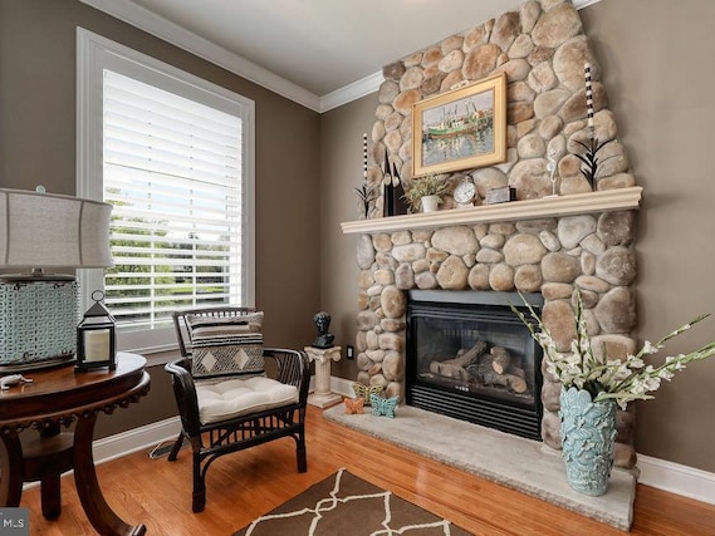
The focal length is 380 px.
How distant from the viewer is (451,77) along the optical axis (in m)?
2.94

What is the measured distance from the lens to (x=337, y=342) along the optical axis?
3.78 m

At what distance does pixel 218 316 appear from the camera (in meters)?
2.65

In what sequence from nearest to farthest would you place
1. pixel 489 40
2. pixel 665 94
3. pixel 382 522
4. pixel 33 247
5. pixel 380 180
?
pixel 33 247
pixel 382 522
pixel 665 94
pixel 489 40
pixel 380 180

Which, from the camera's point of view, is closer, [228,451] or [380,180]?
[228,451]

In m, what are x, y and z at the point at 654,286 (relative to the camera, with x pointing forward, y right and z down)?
(2.22, 1.69, 0.11)

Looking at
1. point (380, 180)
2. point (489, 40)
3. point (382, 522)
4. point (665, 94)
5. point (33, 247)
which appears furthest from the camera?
point (380, 180)

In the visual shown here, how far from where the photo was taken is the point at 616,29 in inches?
92.0

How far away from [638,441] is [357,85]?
3456 millimetres

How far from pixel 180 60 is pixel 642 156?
3153 millimetres

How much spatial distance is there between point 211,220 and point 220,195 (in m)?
0.23

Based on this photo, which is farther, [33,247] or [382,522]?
[382,522]

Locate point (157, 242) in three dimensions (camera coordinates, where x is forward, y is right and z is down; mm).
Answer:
(2614, -1415, -177)

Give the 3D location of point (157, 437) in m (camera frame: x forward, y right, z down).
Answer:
(2.60, -1.41, 1.19)

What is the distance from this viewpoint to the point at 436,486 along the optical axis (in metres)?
2.14

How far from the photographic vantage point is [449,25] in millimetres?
2802

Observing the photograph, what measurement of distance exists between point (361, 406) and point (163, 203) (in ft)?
7.07

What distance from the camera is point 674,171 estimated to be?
2166mm

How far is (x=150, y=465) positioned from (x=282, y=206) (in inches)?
89.7

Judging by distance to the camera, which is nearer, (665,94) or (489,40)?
(665,94)

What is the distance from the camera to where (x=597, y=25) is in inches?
94.6

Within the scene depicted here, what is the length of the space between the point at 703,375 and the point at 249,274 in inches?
120

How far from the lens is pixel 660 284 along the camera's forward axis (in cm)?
221
